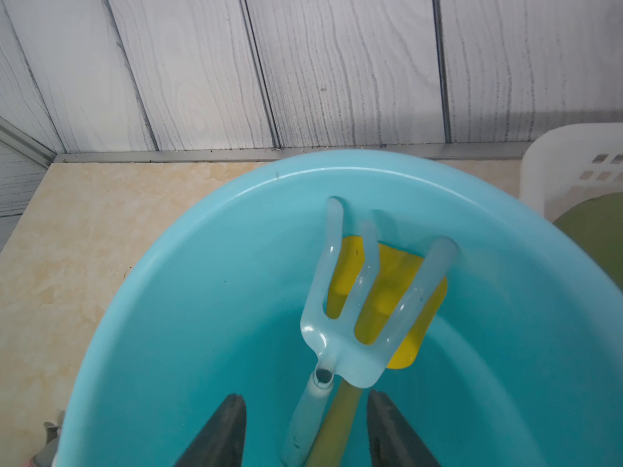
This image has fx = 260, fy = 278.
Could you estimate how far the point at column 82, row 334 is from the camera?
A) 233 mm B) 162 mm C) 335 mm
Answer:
C) 335 mm
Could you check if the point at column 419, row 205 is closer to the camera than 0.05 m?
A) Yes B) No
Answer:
B) No
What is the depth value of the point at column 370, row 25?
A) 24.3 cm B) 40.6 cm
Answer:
A) 24.3 cm
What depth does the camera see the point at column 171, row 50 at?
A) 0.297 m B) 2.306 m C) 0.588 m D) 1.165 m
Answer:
A) 0.297 m
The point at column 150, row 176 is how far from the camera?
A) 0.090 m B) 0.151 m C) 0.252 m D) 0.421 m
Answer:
D) 0.421 m
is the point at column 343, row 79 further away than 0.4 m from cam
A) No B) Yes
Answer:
A) No
